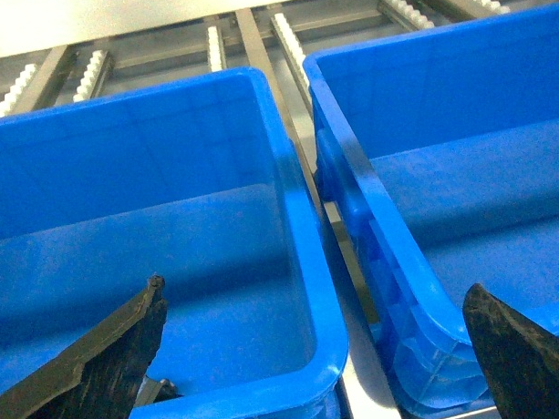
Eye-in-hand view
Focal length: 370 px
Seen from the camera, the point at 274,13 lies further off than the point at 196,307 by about 54.1 centimetres.
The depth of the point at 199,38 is 93.2 centimetres.
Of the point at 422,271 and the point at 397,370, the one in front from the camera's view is the point at 422,271.
